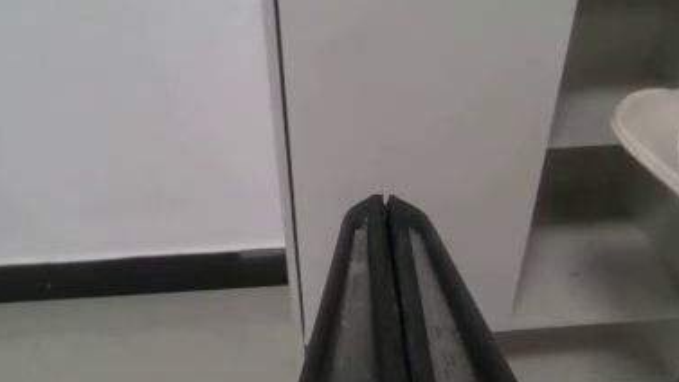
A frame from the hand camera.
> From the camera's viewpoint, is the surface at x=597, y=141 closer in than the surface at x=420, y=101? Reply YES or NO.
NO
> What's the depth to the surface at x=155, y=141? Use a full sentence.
The camera is separated from the surface at x=155, y=141 by 76.3 cm.
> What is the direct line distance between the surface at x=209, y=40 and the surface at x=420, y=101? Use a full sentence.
In the real scene, the surface at x=209, y=40 and the surface at x=420, y=101 are separated by 32.3 cm, point to point.
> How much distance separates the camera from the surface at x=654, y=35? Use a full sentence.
The z-distance from the camera to the surface at x=654, y=35 is 74.3 cm.
